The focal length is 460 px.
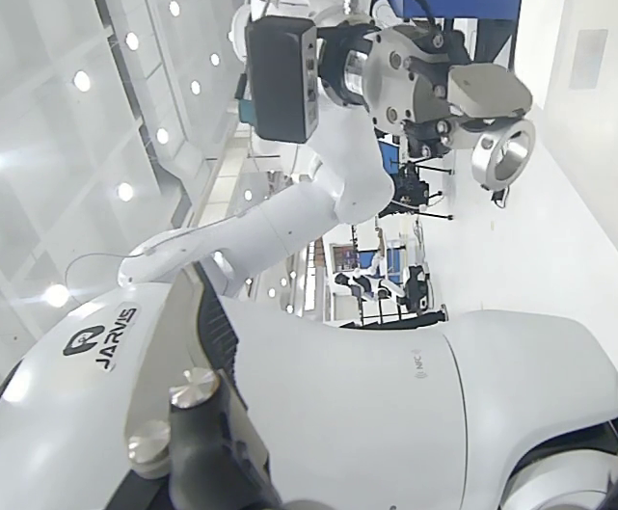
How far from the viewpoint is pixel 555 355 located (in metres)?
0.473

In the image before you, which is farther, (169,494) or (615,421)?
(615,421)

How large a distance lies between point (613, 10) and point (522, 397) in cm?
39.2

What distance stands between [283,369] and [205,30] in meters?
7.877

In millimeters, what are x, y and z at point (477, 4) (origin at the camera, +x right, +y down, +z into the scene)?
(487, -733, 1230)

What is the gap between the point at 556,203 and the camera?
1872 mm

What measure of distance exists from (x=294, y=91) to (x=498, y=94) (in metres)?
0.127

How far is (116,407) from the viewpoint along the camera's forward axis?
0.398 metres

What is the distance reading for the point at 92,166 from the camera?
5586 millimetres

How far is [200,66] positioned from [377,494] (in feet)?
25.300

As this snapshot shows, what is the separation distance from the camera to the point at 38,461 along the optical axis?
39.0 centimetres

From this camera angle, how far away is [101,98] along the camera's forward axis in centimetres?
570.6

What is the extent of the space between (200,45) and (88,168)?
9.477 feet

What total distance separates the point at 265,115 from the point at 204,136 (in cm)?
747.5

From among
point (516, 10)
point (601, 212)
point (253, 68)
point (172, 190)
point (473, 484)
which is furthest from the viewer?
point (172, 190)

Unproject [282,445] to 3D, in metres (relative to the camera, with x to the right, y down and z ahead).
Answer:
(-0.019, 0.170, 0.431)

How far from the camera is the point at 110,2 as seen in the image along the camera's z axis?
574.9 cm

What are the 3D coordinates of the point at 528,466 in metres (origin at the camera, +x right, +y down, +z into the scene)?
(0.228, 0.222, 0.445)

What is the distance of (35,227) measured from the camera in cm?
494.5

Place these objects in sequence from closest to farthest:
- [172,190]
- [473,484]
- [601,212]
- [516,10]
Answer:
[601,212] → [473,484] → [516,10] → [172,190]

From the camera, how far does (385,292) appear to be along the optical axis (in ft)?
13.045

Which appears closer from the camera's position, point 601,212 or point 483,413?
point 601,212
